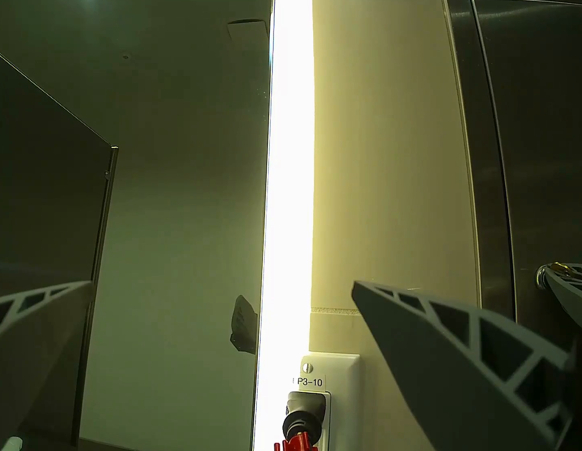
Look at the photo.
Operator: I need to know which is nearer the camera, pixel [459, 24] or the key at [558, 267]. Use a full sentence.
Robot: Of pixel [459, 24] and the key at [558, 267], the one in front from the camera's view is the key at [558, 267].
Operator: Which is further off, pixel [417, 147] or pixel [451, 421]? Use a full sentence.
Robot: Of pixel [417, 147] and pixel [451, 421], the camera is farther from pixel [417, 147].
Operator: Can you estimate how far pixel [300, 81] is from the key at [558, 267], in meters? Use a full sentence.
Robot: Between the key at [558, 267] and pixel [300, 81], the distance is 0.244 metres.
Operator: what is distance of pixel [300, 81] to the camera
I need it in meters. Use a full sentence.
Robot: Pixel [300, 81] has a depth from the camera of 0.337 metres.
